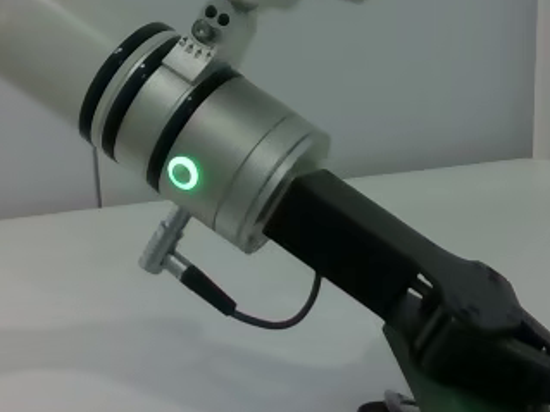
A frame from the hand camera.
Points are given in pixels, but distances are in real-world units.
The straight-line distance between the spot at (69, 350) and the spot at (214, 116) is 218mm.
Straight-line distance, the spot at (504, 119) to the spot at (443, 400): 596mm.
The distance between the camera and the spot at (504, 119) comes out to 944mm.
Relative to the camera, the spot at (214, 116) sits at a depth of 420mm.
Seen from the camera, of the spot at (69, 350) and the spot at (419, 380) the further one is the spot at (69, 350).
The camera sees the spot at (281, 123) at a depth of 424mm.
